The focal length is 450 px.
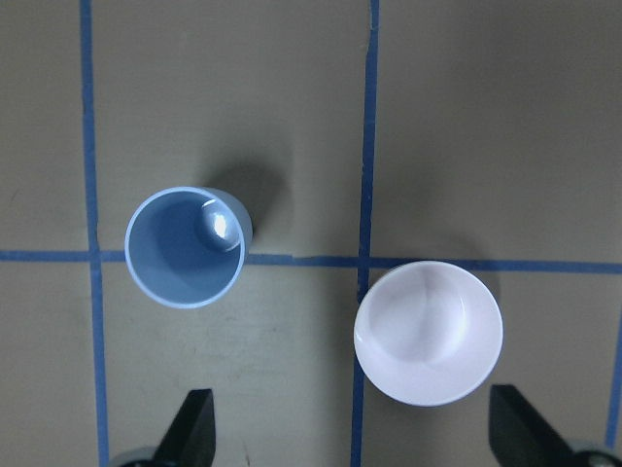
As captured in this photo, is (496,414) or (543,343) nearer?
(496,414)

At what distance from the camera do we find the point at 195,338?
0.413m

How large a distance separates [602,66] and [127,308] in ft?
1.509

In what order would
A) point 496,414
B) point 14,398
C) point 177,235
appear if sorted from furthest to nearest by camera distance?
point 14,398 → point 177,235 → point 496,414

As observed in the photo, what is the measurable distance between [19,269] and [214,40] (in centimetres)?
26.6

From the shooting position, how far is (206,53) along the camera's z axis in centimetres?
37.4

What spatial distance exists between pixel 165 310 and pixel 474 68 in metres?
0.341

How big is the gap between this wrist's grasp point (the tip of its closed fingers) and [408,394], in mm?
238

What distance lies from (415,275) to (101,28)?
33.6 centimetres

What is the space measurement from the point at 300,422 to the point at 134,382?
0.160 meters

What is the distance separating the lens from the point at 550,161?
0.386 m

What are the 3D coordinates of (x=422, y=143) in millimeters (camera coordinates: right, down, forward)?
(93, -78, 384)

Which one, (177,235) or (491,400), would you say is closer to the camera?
(491,400)

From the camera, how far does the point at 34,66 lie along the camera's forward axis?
37.6 centimetres

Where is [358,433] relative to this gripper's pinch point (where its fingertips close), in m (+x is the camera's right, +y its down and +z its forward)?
(0.030, 0.130, 0.266)

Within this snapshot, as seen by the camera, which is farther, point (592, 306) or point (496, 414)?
point (592, 306)

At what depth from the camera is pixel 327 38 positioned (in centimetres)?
37.2

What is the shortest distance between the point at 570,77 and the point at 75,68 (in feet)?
1.357

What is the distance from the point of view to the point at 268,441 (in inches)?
16.83

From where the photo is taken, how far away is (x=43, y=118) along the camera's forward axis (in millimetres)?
382

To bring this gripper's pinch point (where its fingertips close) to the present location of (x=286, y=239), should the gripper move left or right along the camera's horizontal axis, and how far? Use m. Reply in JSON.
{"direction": "left", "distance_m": 0.037}

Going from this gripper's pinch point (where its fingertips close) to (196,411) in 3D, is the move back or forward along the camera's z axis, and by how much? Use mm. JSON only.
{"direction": "back", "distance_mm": 31}

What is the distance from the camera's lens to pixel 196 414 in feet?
0.416

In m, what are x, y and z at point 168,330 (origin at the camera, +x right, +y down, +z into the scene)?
(-0.132, 0.087, 0.412)

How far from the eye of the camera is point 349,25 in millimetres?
370

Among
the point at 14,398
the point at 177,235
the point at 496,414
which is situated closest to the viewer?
the point at 496,414

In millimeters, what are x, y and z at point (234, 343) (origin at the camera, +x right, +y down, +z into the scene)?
(-72, 99, 413)
